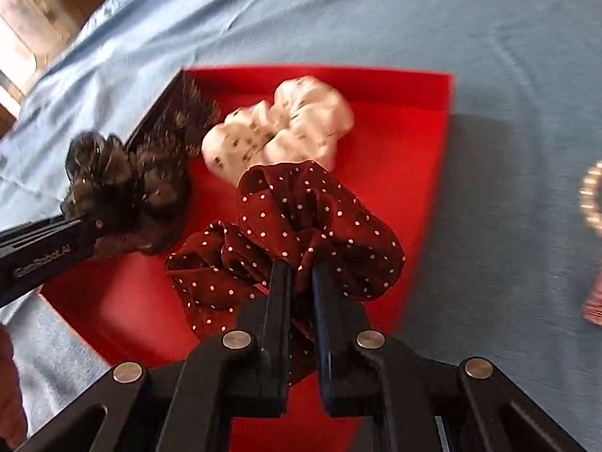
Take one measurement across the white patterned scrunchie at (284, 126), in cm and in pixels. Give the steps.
True size ≈ 10.0 cm
Opposite edges: (202, 142), (353, 117)
Apparent size = √((353 − 202)² + (142 − 117)²) = 153 px
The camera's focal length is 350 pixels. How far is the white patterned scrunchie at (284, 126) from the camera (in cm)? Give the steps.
Depth = focal length × true size / apparent size = 350 × 10.0 / 153 = 22.9 cm
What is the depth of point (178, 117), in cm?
25.5
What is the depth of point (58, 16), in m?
0.83
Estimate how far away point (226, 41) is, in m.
0.37
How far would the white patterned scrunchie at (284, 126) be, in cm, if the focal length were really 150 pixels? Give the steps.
Depth = focal length × true size / apparent size = 150 × 10.0 / 153 = 9.8 cm
